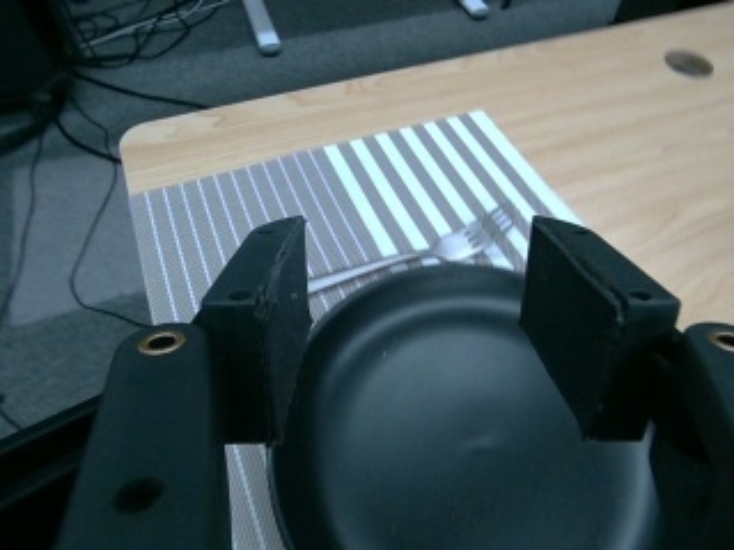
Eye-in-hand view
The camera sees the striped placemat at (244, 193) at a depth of 379 mm.
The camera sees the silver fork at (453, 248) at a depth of 348 mm.
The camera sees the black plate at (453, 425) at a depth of 270 mm.
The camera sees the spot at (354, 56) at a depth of 1653 mm.
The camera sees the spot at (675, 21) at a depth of 547 mm.
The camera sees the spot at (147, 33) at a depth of 1722 mm.
